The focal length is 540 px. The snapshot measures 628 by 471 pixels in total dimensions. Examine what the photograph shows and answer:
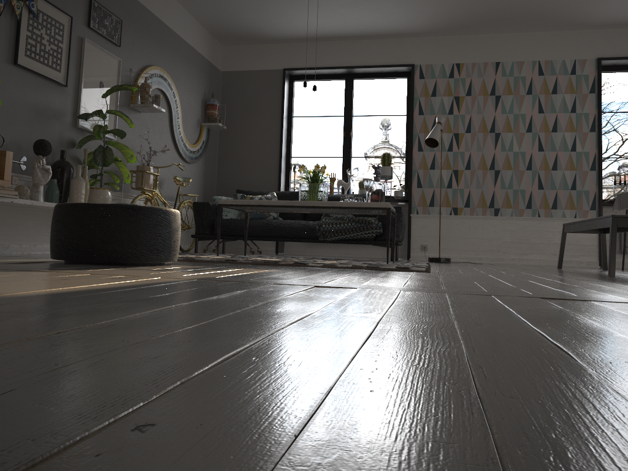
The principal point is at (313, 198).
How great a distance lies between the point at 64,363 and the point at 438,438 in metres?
0.46

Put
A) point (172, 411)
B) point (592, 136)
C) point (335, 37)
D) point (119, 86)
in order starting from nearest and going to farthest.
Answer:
1. point (172, 411)
2. point (119, 86)
3. point (592, 136)
4. point (335, 37)

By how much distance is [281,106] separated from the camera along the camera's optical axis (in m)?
7.65

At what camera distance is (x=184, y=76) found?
22.2 feet

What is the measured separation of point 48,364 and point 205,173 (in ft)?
22.6

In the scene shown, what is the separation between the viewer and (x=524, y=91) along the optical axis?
7.00 metres

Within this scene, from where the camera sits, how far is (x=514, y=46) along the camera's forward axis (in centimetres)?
708

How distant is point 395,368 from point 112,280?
1.49 metres

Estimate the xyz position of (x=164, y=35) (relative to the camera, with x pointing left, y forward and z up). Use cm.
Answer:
(172, 622, 186)

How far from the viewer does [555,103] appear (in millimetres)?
6906

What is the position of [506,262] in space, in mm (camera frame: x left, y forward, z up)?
(-2428, 6829, -810)

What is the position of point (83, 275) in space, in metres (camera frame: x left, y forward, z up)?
(0.91, 2.14, -0.31)

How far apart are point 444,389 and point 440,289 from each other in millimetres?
1501

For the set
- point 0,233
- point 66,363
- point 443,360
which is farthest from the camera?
point 0,233

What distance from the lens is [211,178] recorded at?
7646 mm

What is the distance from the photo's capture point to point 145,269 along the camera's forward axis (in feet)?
8.89

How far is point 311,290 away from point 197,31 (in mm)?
5981

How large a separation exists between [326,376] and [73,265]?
2.51 meters

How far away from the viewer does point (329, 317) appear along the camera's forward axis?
1168 mm

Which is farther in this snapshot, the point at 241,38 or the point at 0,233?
the point at 241,38

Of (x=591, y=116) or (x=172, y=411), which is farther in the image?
(x=591, y=116)

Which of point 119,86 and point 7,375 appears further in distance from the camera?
point 119,86

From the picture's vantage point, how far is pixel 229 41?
775 centimetres
